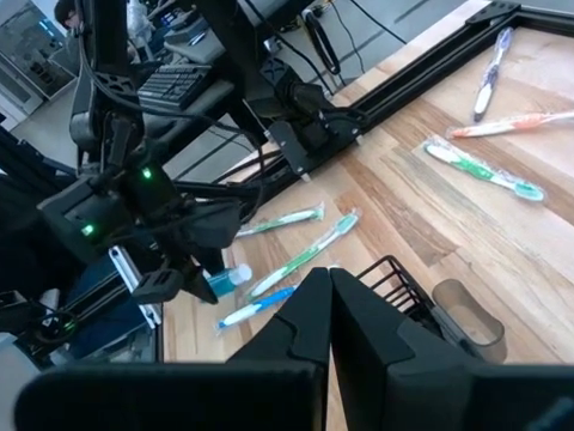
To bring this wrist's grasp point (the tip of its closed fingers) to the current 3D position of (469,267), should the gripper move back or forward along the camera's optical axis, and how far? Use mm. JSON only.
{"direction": "forward", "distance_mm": 286}

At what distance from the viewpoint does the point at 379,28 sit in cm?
291.0

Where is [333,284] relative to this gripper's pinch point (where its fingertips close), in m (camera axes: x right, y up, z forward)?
(-0.001, 0.003, -0.017)

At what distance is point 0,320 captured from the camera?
654mm

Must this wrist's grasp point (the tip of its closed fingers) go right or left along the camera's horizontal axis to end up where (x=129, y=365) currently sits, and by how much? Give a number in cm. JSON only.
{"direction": "left", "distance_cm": 2.7}

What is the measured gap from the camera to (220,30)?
19.92 inches

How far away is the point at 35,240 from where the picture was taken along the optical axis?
1.19 m

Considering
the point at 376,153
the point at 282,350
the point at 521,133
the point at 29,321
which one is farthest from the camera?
the point at 29,321

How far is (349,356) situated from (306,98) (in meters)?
0.54

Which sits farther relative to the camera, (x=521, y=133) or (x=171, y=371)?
(x=521, y=133)

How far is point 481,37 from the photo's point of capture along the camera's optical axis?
0.62 meters

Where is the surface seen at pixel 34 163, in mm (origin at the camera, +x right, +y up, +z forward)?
(-343, 71, 529)

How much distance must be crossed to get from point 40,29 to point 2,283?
185.25 inches

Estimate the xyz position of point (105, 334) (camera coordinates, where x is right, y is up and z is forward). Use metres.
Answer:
(-0.338, -0.222, 0.726)

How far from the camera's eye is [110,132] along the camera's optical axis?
0.38 meters

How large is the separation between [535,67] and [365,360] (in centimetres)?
61.3

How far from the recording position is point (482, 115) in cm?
52.4

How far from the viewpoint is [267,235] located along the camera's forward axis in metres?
0.60

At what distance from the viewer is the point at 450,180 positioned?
1.582 feet

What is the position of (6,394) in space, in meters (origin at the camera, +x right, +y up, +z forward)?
(-1.681, -1.073, 2.331)

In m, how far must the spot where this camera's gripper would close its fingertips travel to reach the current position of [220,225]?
0.35

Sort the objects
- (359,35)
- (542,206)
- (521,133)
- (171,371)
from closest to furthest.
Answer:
(171,371) → (542,206) → (521,133) → (359,35)

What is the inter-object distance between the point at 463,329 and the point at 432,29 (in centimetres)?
66.2

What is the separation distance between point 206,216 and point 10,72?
546.7 centimetres

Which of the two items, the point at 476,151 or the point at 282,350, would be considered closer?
the point at 282,350

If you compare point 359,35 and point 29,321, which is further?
point 359,35

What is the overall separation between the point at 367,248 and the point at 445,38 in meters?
0.42
